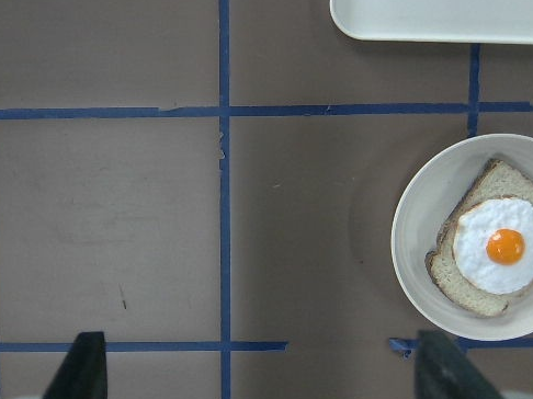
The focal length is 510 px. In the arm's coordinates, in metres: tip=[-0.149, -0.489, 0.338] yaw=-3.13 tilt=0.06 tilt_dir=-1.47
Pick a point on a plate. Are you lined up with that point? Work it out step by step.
Plate: pixel (417, 227)
Spot straight below the gripper: (234, 200)
Offset right in the image ≈ 0.178 m
Offset up in the image ≈ -0.029 m
Image right, in the arm's axes = (cos(yaw), sin(yaw)) = (cos(-3.13), sin(-3.13)) = (-1.000, -0.012)
Image up, in the arm's axes = (-sin(yaw), cos(yaw)) = (0.012, -1.000)
Move = offset right × image right + offset up × image up = 0.178 × (-1.000, -0.012) + (-0.029) × (0.012, -1.000) = (-0.178, 0.027) m
New position = tip + move = (-0.149, -0.489) + (-0.178, 0.027) = (-0.327, -0.462) m
Distance to move = √((-0.178)² + 0.027²) = 0.180 m
Lined up (within 0.02 m)? 0.180 ≥ 0.02, so no
